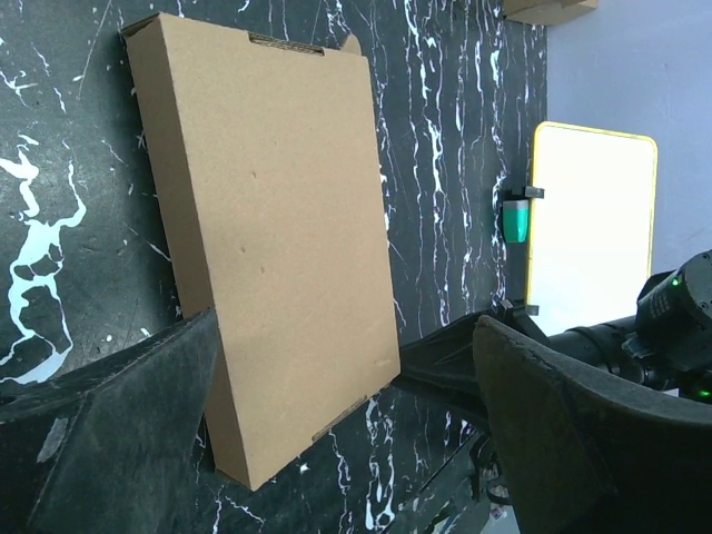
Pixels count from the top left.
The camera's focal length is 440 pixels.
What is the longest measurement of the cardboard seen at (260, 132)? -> Roughly 19.7 cm
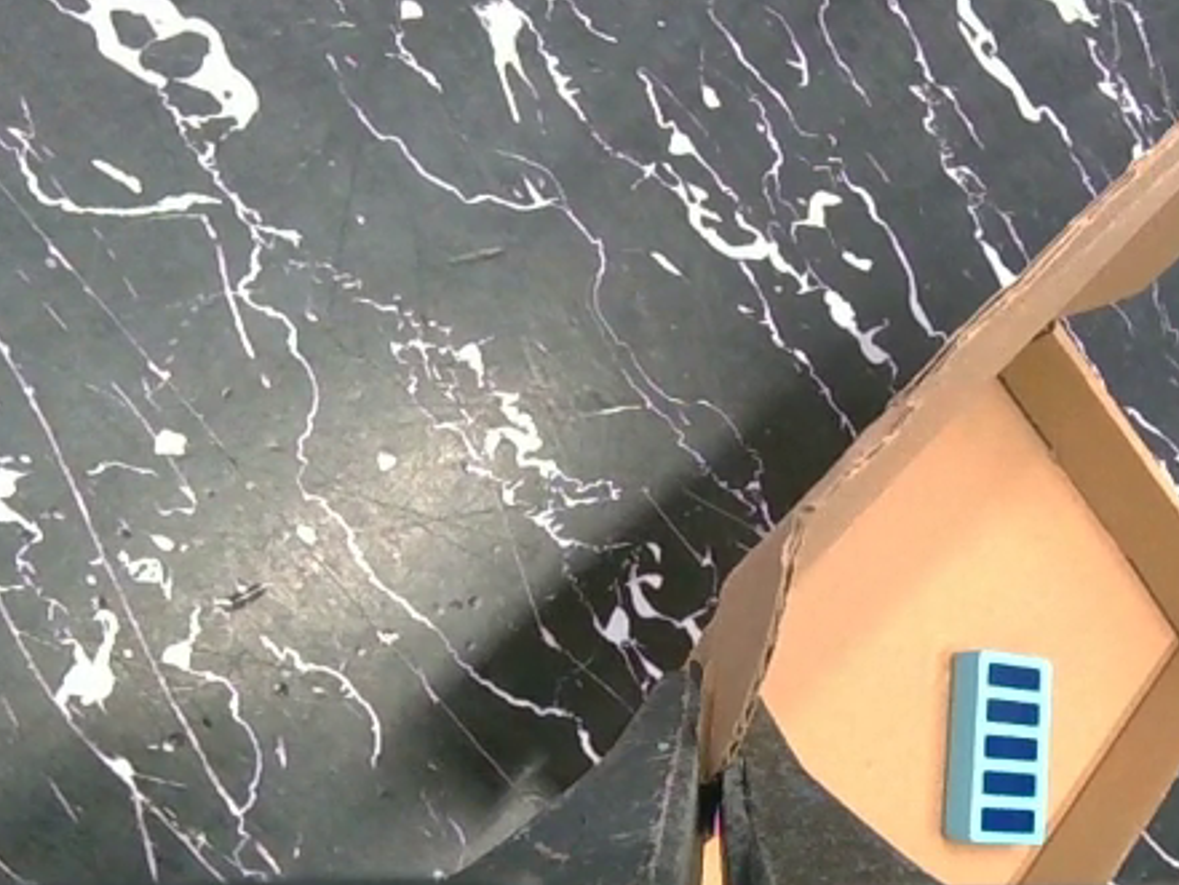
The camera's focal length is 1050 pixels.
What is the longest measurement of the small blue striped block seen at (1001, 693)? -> Roughly 5.7 cm
